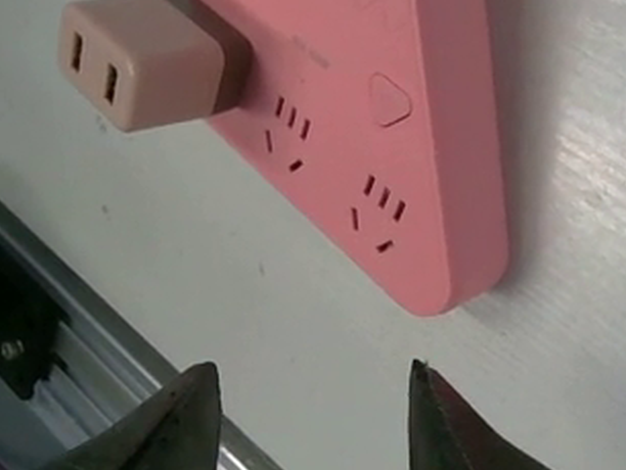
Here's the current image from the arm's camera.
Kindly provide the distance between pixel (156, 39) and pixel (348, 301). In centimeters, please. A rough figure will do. Best guess: 12 centimeters.
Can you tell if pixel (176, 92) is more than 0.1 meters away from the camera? Yep.
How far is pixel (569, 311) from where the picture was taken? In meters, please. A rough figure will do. Its depth is about 0.24 meters.
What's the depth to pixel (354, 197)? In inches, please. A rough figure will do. I'd estimate 10 inches.
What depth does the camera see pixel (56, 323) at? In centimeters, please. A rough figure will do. 44 centimeters.
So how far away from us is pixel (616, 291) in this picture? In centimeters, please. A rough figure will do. 23 centimeters, roughly.
